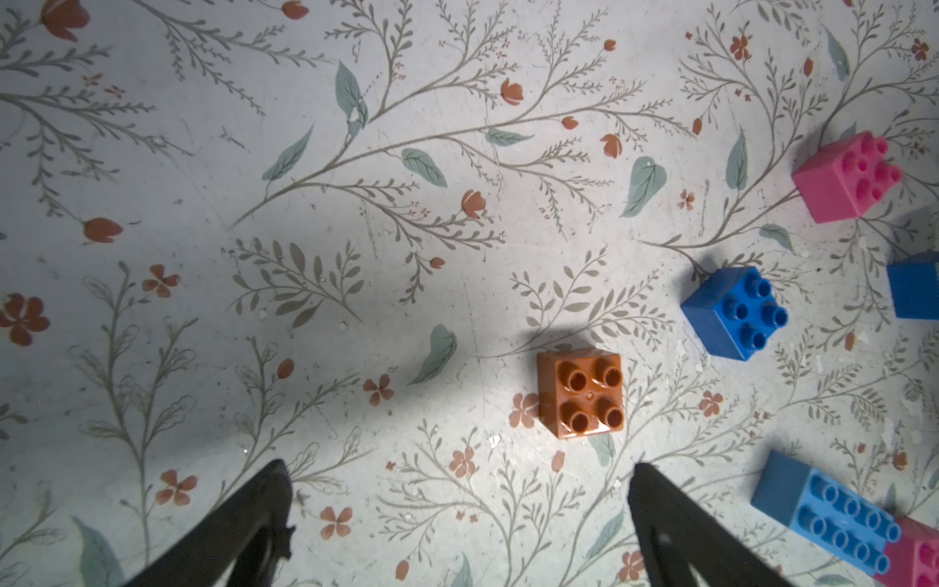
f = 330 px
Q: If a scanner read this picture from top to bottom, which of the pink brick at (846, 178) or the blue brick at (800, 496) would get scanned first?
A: The pink brick.
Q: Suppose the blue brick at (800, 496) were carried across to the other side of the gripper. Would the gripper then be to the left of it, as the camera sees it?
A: No.
